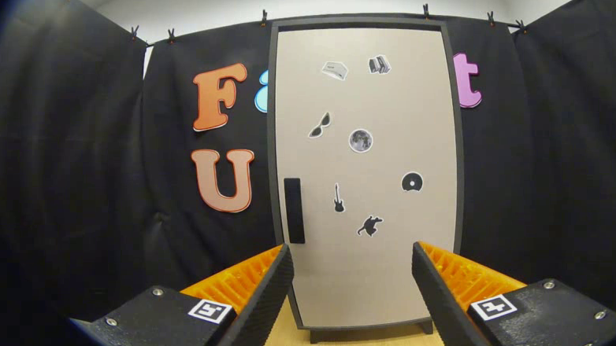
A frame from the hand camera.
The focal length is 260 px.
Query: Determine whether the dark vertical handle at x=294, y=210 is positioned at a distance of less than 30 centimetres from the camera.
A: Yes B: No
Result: B
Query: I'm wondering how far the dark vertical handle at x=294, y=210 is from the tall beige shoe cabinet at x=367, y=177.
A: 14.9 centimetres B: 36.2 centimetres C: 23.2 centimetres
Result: A
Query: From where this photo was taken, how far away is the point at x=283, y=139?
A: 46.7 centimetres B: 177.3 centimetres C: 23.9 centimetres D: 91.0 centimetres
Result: A
